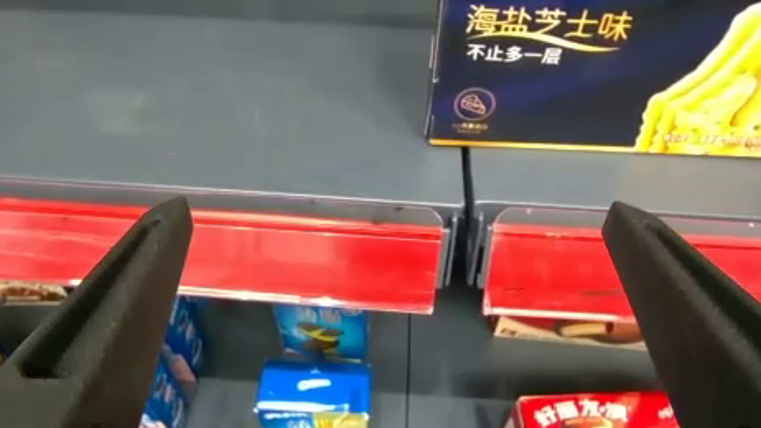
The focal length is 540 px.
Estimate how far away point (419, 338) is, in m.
0.623
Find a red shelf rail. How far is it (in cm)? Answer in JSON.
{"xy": [269, 257], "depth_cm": 22.5}
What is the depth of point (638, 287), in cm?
10.9
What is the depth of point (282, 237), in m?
0.221
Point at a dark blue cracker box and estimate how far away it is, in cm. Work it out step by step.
Pixel: (312, 399)
Opposite edges: (256, 409), (367, 412)
Apparent span = sqrt((367 - 256)**2 + (412 - 409)**2) = 111 px
Physical span ~ 9.2 cm
Distance = focal length * physical span / apparent span = 540 * 9.2 / 111 = 44.8 cm
